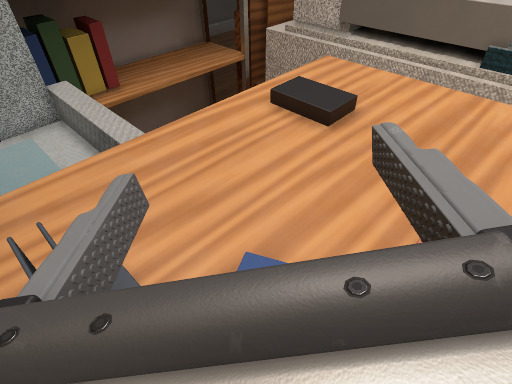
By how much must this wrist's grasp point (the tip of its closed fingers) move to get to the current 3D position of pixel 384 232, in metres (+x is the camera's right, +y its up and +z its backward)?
(0.154, -0.060, -0.228)

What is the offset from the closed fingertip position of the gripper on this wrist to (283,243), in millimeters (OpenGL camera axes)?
(33, -71, -217)

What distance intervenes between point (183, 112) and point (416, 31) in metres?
1.32

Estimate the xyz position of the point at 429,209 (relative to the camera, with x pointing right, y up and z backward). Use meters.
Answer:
(0.052, -0.005, -0.095)

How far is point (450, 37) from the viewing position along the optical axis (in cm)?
115.5

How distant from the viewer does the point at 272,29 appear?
1618 millimetres

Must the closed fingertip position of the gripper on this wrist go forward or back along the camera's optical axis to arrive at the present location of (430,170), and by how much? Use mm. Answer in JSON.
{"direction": "back", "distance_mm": 50}

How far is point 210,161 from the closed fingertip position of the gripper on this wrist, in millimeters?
349

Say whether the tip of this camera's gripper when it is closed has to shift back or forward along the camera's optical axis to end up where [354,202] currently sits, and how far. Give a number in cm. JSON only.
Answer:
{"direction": "forward", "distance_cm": 26.8}

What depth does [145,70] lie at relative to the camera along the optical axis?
153.2 centimetres

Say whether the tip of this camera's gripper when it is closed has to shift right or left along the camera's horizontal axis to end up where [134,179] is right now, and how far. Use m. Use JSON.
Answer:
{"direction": "left", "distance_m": 0.055}

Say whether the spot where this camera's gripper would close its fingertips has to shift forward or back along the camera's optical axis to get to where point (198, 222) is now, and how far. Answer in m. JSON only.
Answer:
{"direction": "forward", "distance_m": 0.244}

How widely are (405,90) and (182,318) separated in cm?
74.1

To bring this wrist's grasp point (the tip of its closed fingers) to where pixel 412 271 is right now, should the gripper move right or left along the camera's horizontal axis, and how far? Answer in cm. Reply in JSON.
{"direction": "right", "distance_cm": 3.0}

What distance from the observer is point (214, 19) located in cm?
353.4

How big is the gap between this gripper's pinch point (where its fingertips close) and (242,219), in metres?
0.25

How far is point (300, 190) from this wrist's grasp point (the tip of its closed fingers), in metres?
0.29

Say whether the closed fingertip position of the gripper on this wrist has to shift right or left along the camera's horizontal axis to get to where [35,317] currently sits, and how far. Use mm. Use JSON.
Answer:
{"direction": "left", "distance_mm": 46}

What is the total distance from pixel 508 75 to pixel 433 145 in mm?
839

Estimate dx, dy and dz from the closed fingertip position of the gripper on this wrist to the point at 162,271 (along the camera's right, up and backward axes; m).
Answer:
(-0.098, -0.096, -0.190)
